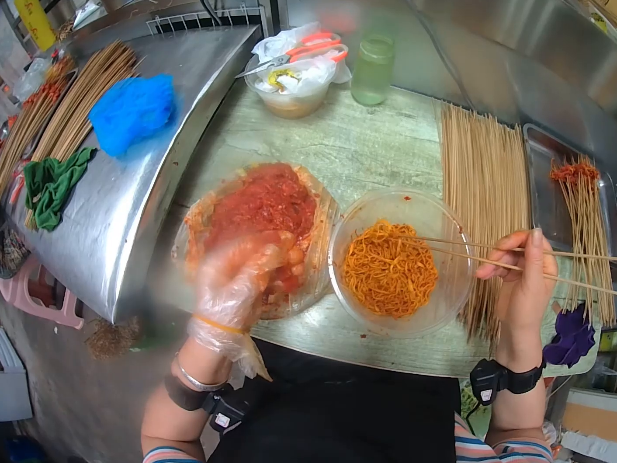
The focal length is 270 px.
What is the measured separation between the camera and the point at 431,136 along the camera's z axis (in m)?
0.459

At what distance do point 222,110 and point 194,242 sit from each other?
308 millimetres

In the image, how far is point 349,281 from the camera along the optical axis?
1.138 feet

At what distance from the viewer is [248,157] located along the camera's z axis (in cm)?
46.4

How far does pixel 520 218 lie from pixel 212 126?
2.068ft

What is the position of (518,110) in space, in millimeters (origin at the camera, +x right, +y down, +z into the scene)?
(480, -286, 432)

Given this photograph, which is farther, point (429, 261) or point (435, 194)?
point (435, 194)

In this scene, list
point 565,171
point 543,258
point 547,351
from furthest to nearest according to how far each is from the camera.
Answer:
point 565,171 > point 547,351 > point 543,258

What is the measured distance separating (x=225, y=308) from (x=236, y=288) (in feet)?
0.066

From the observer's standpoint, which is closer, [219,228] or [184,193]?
[219,228]

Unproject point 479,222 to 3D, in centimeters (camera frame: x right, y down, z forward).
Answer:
(28.9, -1.5, 38.7)

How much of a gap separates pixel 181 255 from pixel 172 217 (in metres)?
0.100

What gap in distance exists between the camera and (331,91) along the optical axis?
491 mm

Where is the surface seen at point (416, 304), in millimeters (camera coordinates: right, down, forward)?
(138, 96, 319)

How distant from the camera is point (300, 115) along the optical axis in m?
0.470

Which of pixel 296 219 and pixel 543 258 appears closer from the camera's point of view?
pixel 543 258

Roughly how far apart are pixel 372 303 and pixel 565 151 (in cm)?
62.0

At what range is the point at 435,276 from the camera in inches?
13.02

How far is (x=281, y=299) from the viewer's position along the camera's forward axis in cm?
33.3

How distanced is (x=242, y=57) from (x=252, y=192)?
29.3 centimetres

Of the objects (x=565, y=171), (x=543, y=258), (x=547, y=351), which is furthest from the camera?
(x=565, y=171)

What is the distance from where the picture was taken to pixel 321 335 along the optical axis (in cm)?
37.6

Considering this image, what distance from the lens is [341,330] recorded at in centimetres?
37.5
